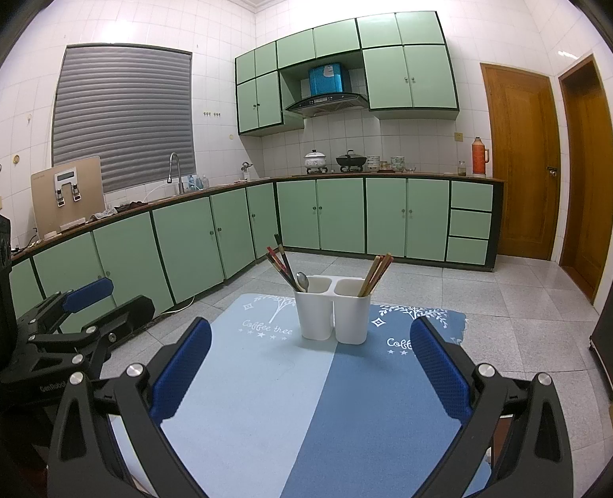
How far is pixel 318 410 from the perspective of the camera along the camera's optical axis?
320 mm

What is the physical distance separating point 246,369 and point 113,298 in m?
1.257

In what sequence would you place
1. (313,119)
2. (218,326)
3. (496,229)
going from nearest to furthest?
(218,326), (496,229), (313,119)

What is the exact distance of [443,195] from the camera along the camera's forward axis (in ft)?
5.473

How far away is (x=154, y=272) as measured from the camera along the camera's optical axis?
1.366 m

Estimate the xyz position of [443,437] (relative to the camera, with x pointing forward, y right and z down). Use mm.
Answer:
(227, 196, 271)

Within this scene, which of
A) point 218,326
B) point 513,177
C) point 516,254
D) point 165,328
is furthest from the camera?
point 516,254

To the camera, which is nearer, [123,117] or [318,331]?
[318,331]

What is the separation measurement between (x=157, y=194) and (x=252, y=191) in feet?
2.910

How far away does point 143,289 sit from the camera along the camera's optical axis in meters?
1.297

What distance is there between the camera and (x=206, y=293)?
5.901ft

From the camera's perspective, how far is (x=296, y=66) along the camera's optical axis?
1967 mm

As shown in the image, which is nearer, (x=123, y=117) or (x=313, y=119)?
(x=123, y=117)

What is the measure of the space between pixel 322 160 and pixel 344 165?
0.809 ft

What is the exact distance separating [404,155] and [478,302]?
1.568 m

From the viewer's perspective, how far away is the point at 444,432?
0.772 feet

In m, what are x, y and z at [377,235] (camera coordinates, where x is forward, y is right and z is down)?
(2.071, 0.623, -0.123)

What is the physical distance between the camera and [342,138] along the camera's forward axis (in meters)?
2.426

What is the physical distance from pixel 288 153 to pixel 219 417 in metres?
2.873

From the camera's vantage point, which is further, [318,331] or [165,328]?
[165,328]

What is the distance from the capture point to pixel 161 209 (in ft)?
4.495

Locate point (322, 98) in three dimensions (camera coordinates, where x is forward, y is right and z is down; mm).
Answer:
(1948, 138, -1405)

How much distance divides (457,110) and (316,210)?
1.594m
